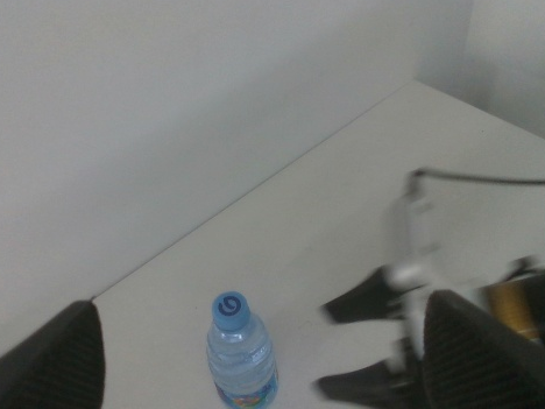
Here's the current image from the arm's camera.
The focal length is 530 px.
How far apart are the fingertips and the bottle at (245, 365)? 14.9 inches.
